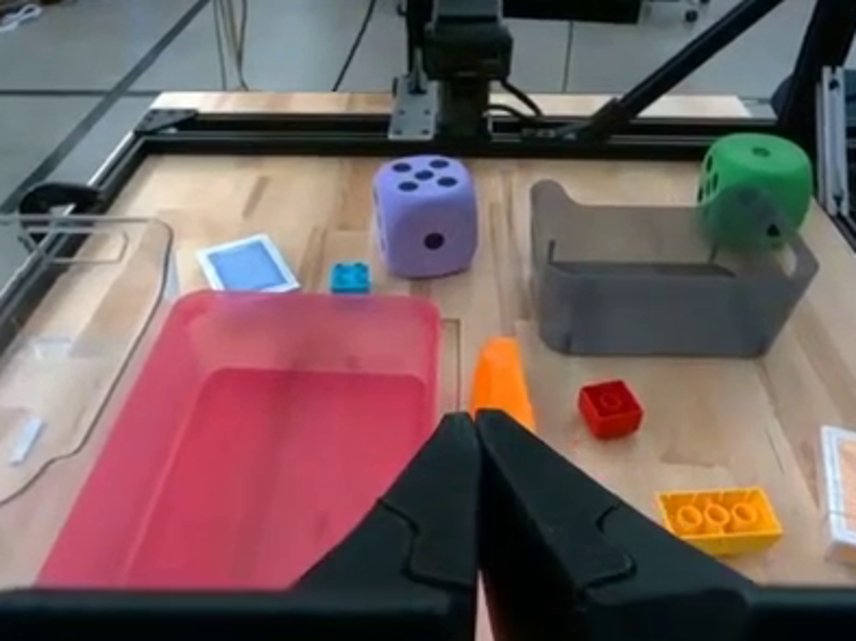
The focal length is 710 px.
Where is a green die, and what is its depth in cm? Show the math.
Location: (754, 188)
Opposite edges: (698, 188), (810, 198)
Span in pixels = sqrt((810 - 698)^2 + (198 - 188)^2) = 112 px
Real span ≈ 9.7 cm
Distance from the camera = focal length * real span / span in pixels = 710 * 9.7 / 112 = 61.5 cm
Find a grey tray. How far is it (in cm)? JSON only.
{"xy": [665, 291], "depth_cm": 49.5}
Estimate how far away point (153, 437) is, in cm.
44.5
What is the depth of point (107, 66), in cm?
331.1
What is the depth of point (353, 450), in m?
0.47
